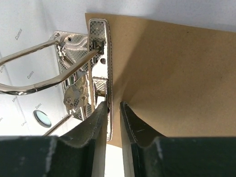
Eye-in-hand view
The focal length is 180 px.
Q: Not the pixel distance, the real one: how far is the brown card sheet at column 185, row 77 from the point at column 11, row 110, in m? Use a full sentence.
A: The Euclidean distance from the brown card sheet at column 185, row 77 to the point at column 11, row 110 measures 0.215m.
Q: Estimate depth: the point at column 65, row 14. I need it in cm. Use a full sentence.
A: The camera is separated from the point at column 65, row 14 by 11.9cm.
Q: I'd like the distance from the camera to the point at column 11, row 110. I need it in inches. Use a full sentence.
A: The range from the camera to the point at column 11, row 110 is 8.8in.
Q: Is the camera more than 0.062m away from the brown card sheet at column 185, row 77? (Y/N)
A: Y
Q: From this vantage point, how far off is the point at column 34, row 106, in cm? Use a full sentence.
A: The distance from the camera to the point at column 34, row 106 is 19.9cm.
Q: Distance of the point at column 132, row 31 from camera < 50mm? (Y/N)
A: N
